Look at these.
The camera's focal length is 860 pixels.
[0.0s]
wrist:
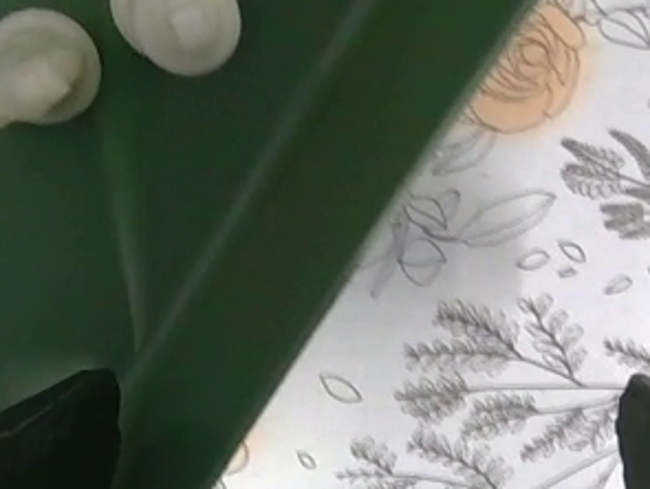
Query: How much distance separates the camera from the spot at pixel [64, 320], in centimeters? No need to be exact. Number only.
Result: 16
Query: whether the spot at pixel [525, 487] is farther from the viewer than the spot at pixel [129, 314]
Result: yes
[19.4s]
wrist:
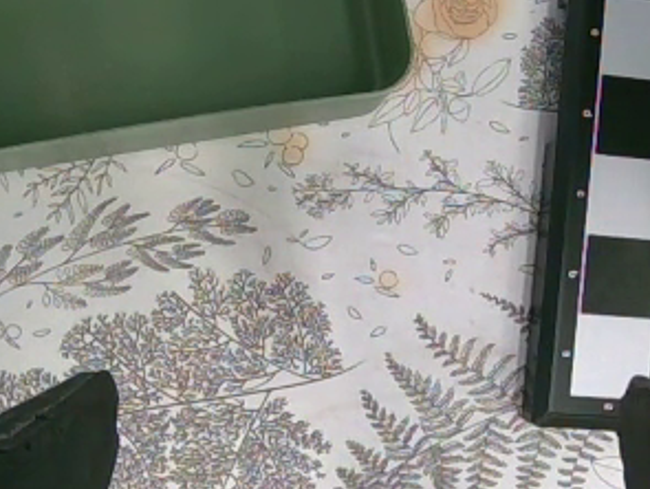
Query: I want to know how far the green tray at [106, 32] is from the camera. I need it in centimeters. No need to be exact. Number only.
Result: 34
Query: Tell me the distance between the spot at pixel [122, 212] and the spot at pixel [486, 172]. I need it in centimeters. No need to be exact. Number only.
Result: 15
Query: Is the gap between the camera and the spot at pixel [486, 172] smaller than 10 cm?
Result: no
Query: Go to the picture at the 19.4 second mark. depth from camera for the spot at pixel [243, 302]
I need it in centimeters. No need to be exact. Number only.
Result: 34
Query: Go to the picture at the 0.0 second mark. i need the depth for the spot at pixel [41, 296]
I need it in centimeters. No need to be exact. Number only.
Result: 16
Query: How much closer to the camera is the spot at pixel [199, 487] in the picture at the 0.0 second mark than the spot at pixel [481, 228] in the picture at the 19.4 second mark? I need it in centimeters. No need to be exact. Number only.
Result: 23
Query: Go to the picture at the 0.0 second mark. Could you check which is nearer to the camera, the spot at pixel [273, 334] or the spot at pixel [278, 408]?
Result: spot at pixel [273, 334]
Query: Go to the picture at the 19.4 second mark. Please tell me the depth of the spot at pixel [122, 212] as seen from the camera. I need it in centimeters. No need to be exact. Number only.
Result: 34
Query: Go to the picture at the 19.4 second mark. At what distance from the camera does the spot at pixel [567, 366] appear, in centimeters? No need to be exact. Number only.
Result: 33
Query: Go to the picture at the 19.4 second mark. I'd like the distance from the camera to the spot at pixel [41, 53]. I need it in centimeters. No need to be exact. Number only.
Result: 34
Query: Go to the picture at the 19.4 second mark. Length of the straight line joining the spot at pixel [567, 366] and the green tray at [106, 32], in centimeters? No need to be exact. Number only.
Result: 22
